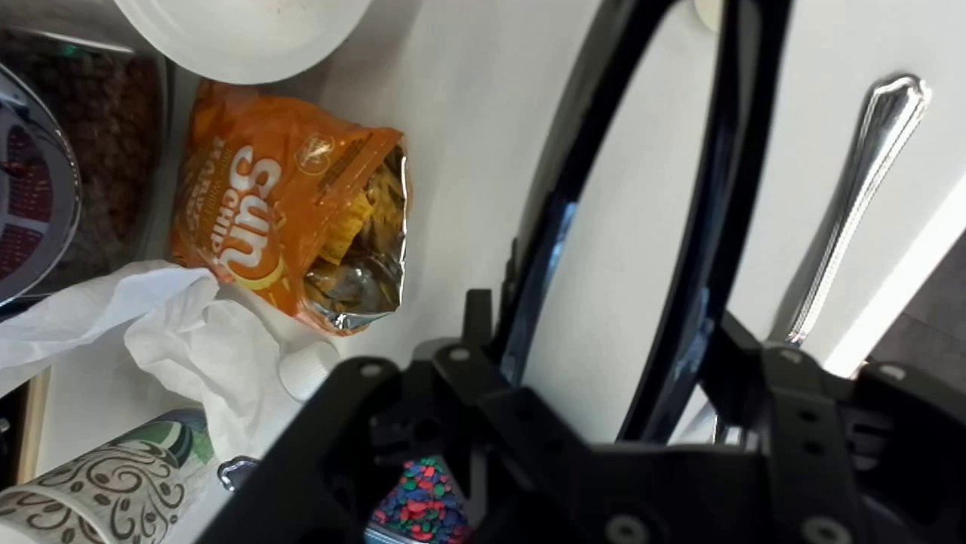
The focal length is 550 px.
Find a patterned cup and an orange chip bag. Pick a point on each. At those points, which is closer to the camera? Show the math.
Patterned cup: at (105, 483), depth: about 30.3 cm
Orange chip bag: at (287, 205), depth: about 23.9 cm
Depths: 23.9 < 30.3
Closer: orange chip bag
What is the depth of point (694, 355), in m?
0.140
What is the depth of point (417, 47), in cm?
29.5
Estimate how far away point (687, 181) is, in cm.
28.3
